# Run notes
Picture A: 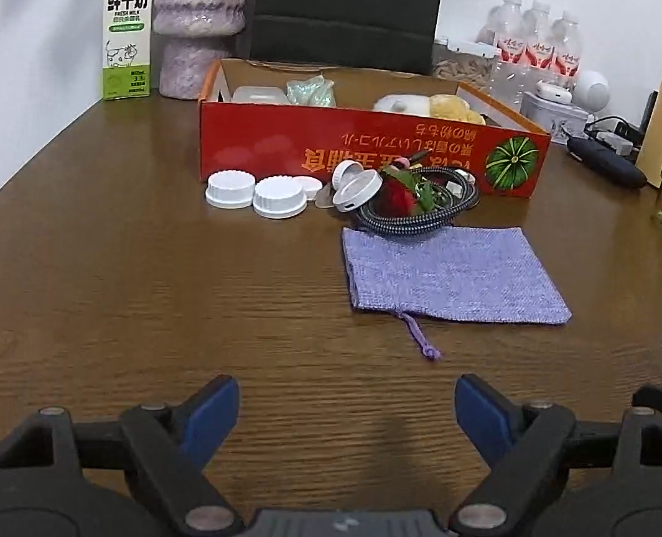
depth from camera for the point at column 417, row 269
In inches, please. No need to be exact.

About 12 in.

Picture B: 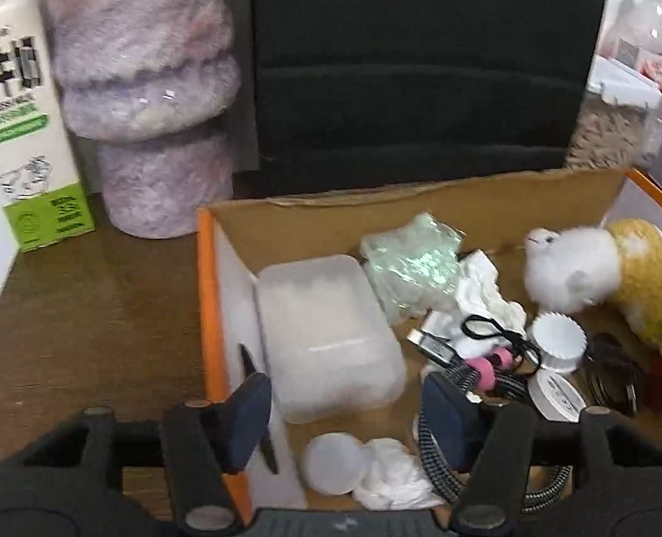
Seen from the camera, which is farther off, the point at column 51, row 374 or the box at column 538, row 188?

The box at column 538, row 188.

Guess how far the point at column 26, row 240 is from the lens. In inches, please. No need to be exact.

About 13 in.

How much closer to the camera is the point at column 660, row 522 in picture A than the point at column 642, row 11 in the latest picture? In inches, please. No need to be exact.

12 in.

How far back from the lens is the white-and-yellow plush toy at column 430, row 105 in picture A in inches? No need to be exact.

About 21 in.

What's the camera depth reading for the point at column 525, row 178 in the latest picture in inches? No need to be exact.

About 12 in.

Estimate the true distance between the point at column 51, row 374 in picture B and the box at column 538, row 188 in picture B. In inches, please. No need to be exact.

About 14 in.

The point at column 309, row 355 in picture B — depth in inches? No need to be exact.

About 9 in.

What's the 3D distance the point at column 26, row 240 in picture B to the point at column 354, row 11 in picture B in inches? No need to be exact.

About 12 in.

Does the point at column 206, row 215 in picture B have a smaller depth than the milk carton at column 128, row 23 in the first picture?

Yes.

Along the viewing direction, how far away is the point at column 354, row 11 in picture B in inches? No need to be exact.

About 10 in.

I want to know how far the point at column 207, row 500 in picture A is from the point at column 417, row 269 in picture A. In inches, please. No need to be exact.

About 10 in.

